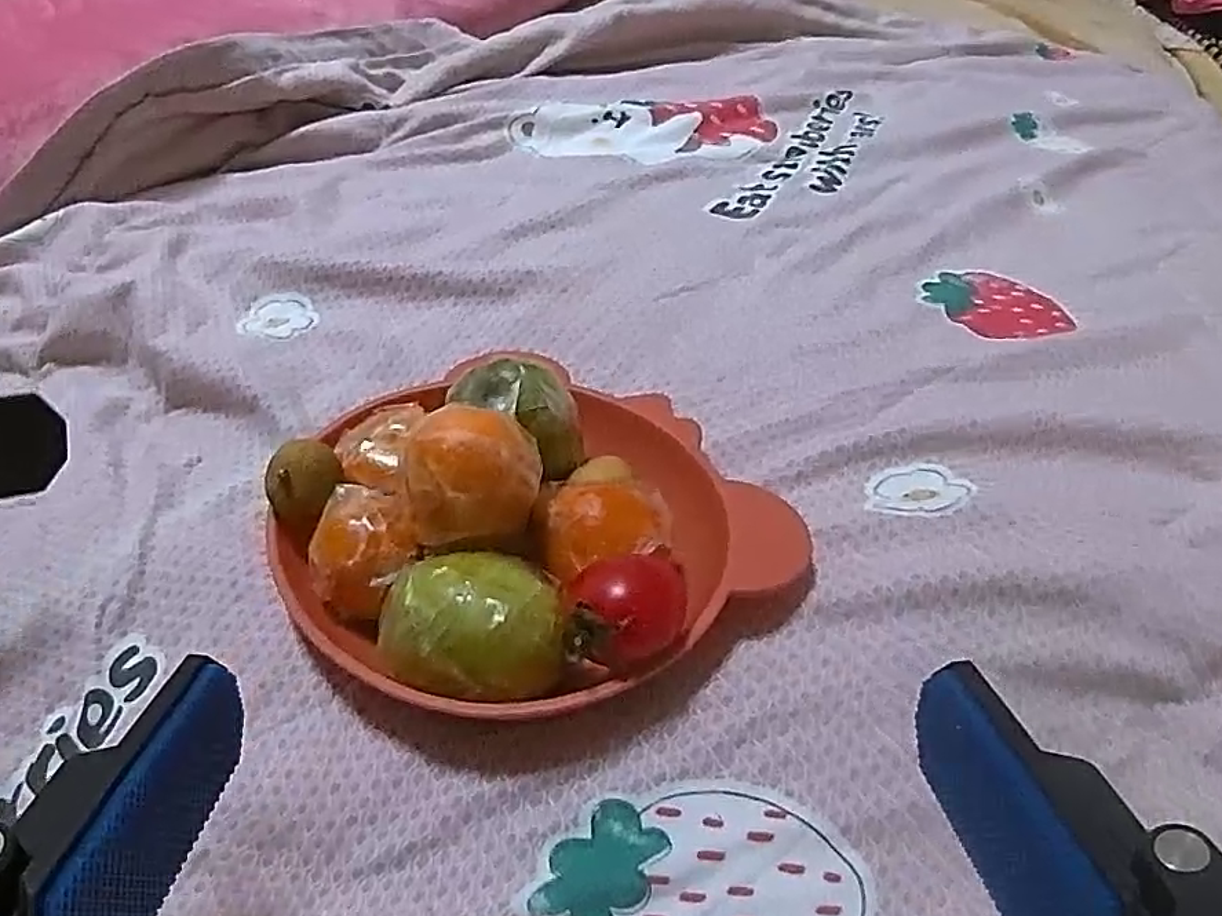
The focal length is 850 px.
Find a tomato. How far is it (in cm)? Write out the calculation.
Location: (627, 605)
Edge pixels: (618, 557), (647, 666)
Span in the image = sqrt((647 - 618)^2 + (666 - 557)^2) = 113 px
Actual span: about 2.7 cm
Depth = focal length * actual span / span in the image = 850 * 2.7 / 113 = 20.3 cm
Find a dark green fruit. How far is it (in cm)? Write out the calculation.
Location: (526, 396)
Edge pixels: (475, 365), (583, 445)
Span in the image = sqrt((583 - 475)^2 + (445 - 365)^2) = 134 px
Actual span: about 4.2 cm
Depth = focal length * actual span / span in the image = 850 * 4.2 / 134 = 26.6 cm
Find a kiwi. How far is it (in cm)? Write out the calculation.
Location: (303, 478)
Edge pixels: (277, 520), (323, 441)
Span in the image = sqrt((323 - 277)^2 + (520 - 441)^2) = 91 px
Actual span: about 2.8 cm
Depth = focal length * actual span / span in the image = 850 * 2.8 / 91 = 26.2 cm
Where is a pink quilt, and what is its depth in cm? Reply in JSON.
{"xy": [1068, 575], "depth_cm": 21.8}
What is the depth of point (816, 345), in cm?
32.5
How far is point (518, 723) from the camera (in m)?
0.210
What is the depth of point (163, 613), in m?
0.241
